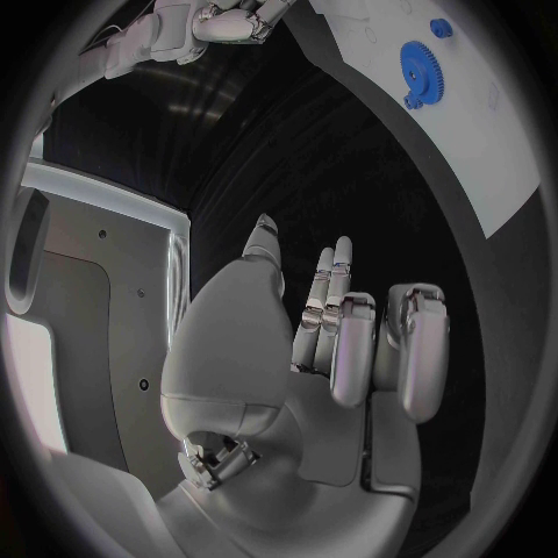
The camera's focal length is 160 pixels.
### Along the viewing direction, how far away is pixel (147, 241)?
0.991 metres

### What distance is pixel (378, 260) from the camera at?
0.411 metres

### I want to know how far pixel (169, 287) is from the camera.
1.078 metres

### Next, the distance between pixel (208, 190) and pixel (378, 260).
1.201 metres

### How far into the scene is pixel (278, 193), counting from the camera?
0.658 metres

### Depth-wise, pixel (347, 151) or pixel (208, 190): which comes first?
pixel (347, 151)

